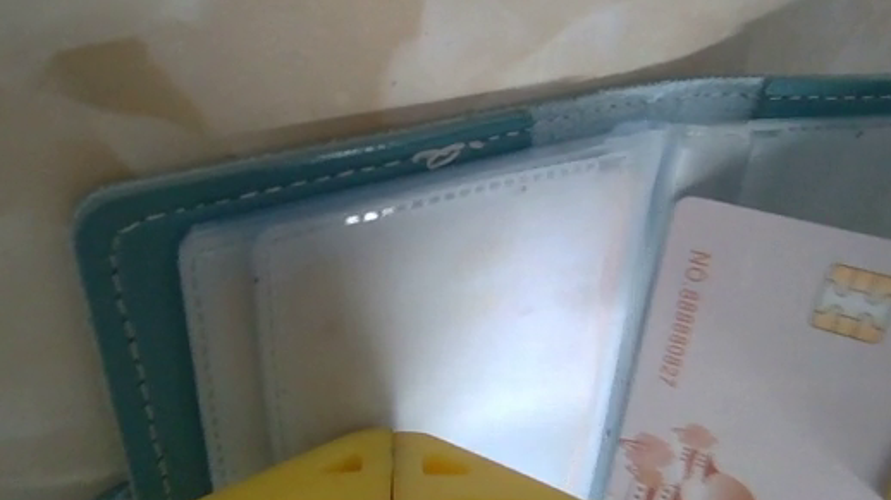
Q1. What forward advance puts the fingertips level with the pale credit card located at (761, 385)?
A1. 0.8 cm.

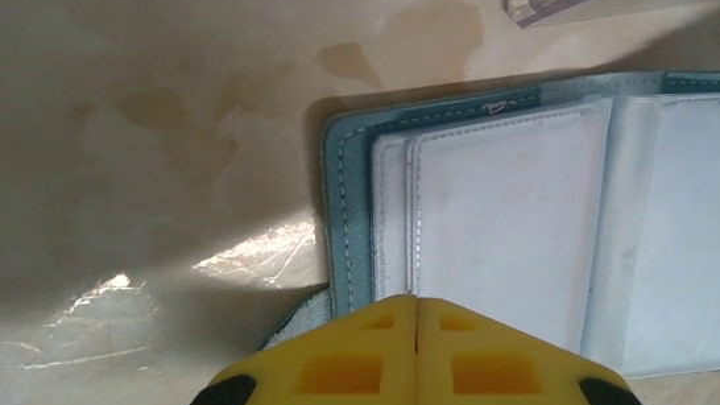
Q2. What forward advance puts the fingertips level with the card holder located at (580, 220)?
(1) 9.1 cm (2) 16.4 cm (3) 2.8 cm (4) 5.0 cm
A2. 4

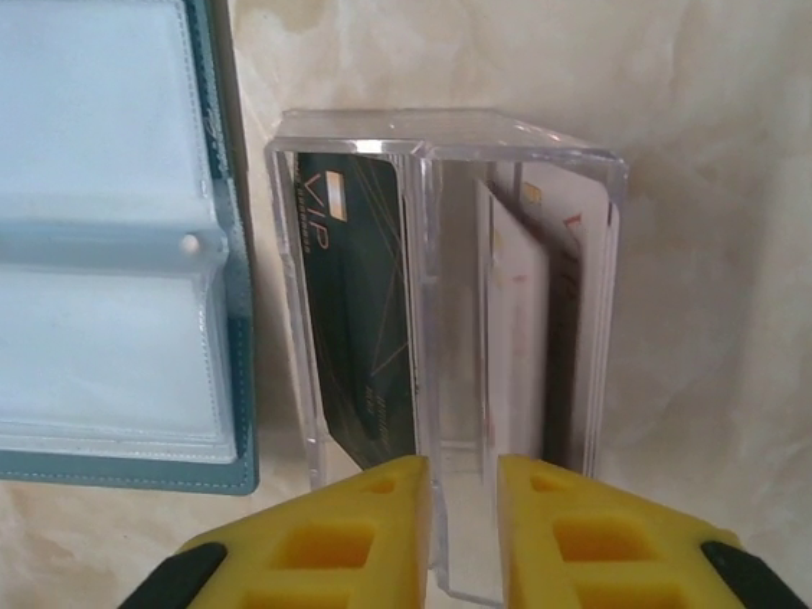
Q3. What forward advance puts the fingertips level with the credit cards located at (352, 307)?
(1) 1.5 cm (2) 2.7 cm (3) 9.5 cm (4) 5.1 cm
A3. 4

